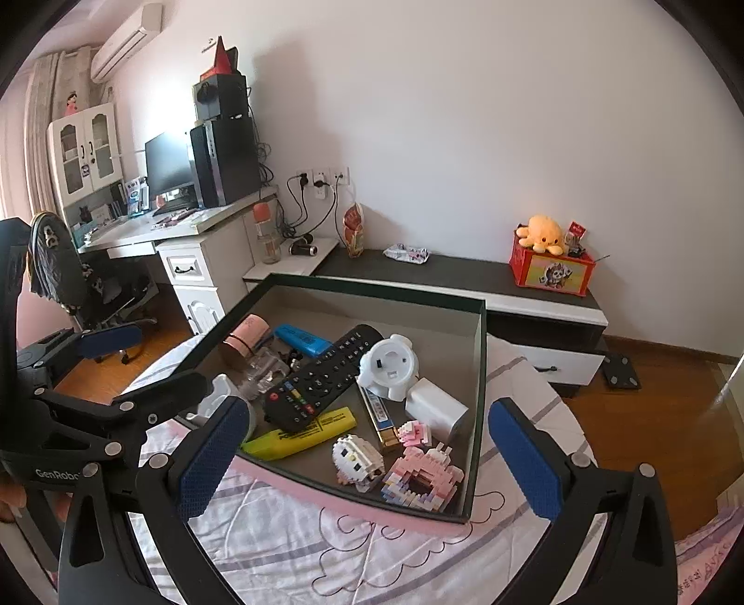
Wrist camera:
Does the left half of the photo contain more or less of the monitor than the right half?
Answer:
More.
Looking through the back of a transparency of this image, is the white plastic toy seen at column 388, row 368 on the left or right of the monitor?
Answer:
Left.
